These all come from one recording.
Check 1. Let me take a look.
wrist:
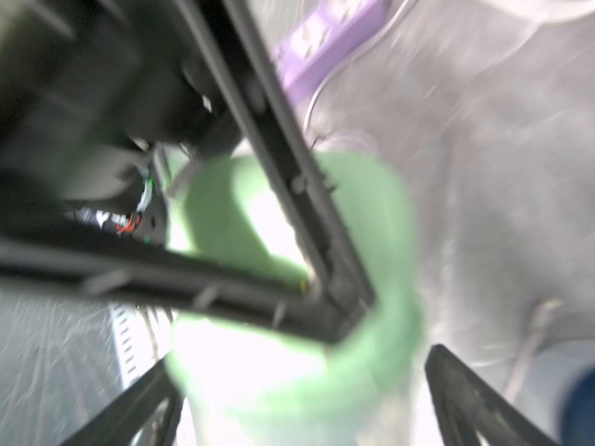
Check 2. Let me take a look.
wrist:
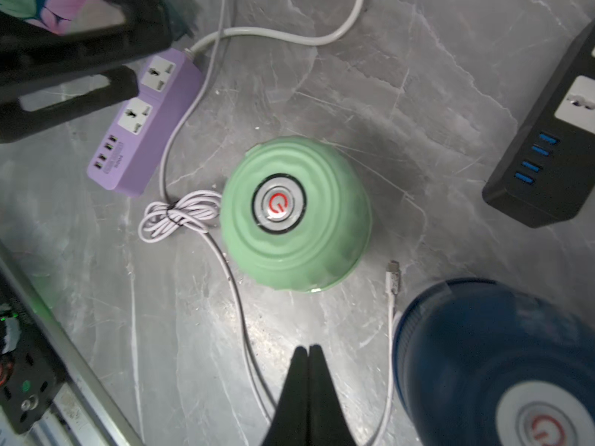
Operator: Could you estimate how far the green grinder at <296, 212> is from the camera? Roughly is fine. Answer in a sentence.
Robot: In this image, the depth of the green grinder at <296, 212> is roughly 12 cm.
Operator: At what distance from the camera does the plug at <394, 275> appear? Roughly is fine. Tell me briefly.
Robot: The plug at <394, 275> sits 21 cm from the camera.
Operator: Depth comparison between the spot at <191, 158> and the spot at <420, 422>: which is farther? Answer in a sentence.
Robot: Of the two, the spot at <191, 158> and the spot at <420, 422>, the farther is the spot at <191, 158>.
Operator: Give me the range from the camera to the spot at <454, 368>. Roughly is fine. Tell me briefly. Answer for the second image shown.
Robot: The spot at <454, 368> sits 10 cm from the camera.
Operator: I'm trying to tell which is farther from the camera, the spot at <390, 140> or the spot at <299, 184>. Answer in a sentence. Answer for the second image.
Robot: In terms of distance to the camera, between the spot at <390, 140> and the spot at <299, 184> the larger belongs to the spot at <390, 140>.
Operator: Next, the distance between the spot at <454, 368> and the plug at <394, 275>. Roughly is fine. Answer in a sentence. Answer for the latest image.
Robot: The plug at <394, 275> lies at a distance from the spot at <454, 368> of about 11 cm.
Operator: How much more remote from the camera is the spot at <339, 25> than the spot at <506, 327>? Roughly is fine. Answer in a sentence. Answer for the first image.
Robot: The distance from the camera to the spot at <339, 25> exceeds that to the spot at <506, 327> by 7 cm.
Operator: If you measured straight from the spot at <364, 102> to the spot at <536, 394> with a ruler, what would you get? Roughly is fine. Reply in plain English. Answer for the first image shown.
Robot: Straight-line distance, the spot at <364, 102> to the spot at <536, 394>: 25 cm.
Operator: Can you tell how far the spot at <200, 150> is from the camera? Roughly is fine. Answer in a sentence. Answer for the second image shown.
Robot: The estimated depth of the spot at <200, 150> from the camera is 28 cm.
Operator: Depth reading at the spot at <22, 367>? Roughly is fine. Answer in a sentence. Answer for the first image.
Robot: The z-distance from the camera to the spot at <22, 367> is 36 cm.
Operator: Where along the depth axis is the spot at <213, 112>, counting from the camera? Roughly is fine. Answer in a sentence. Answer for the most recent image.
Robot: Measured from the camera, the spot at <213, 112> is 28 cm away.
